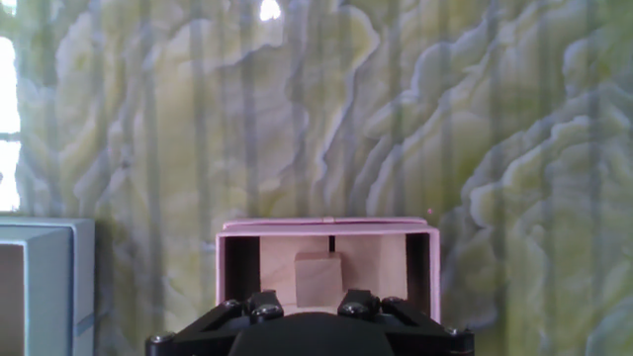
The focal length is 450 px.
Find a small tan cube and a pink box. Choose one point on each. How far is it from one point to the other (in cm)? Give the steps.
Small tan cube: pixel (317, 265), depth ≈ 29.0 cm
Pink box: pixel (386, 247), depth ≈ 30.5 cm
Difference across the image ≈ 4.7 cm
Depth difference = 30.5 - 29.0 = 1.5 cm
Distance = sqrt(difference across the image^2 + depth difference^2) = sqrt(4.7^2 + 1.5^2) = 4.9 cm
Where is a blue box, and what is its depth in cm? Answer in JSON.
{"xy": [46, 245], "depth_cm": 30.8}
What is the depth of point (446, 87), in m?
0.36
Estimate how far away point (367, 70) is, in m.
0.36
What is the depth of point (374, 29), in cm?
36.0
